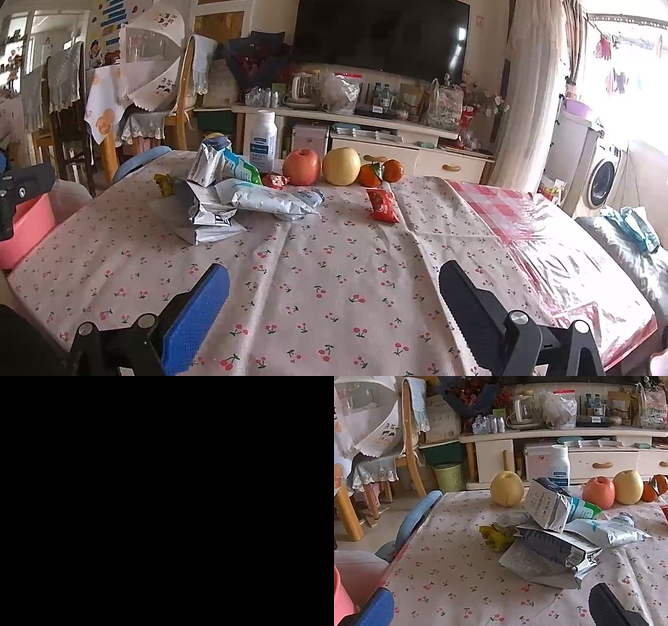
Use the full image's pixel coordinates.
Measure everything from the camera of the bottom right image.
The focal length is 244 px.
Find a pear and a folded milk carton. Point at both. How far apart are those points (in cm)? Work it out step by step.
Pear: pixel (507, 488), depth ≈ 54.6 cm
Folded milk carton: pixel (554, 507), depth ≈ 33.1 cm
Gap in the image plane ≈ 7.5 cm
Depth gap = 54.6 - 33.1 = 21.5 cm
Total distance = √(gap in the image plane² + depth gap²) = √(7.5² + 21.5²) = 22.8 cm
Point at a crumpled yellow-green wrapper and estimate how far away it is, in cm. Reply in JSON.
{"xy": [497, 535], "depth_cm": 40.4}
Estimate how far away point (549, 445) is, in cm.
145.5
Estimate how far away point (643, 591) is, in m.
0.292
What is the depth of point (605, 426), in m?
1.422
